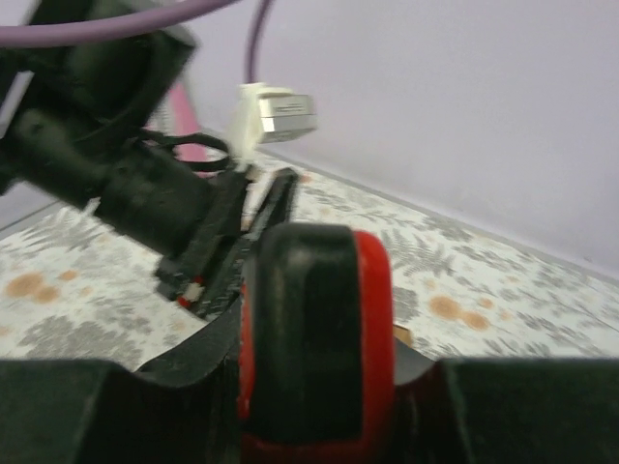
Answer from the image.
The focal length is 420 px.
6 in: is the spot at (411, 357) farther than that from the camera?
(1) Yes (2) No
2
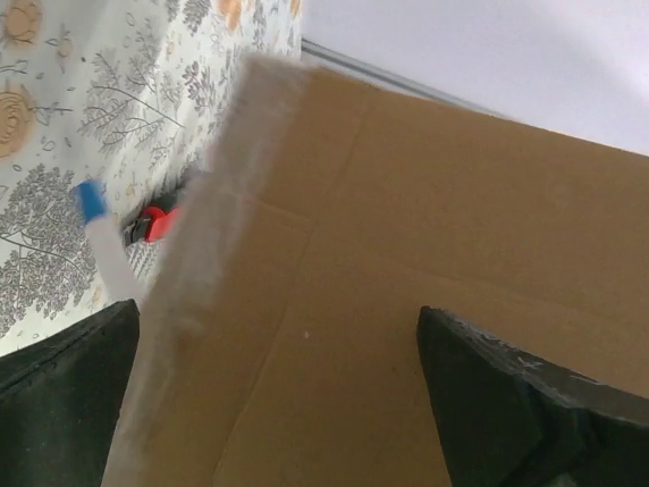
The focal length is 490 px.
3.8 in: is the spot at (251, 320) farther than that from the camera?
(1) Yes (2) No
1
